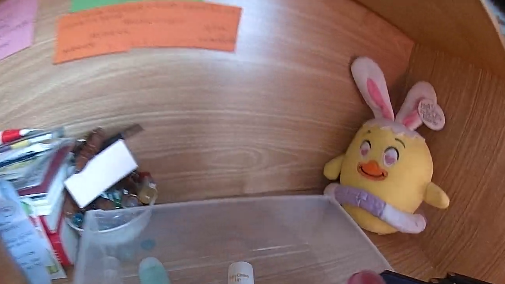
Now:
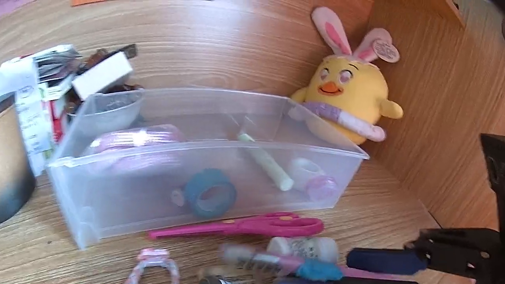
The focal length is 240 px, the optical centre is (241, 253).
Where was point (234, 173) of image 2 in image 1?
out of view
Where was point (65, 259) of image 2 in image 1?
out of view
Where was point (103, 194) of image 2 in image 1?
out of view
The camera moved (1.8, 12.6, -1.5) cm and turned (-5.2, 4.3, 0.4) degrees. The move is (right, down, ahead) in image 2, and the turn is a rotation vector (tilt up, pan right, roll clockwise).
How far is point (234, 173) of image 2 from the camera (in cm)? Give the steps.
Same point in image 1: out of view, so can't triangulate
Estimated depth ≈ 18.1 cm
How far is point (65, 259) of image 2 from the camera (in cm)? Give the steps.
Same point in image 1: out of view, so can't triangulate
Estimated depth ≈ 15.4 cm
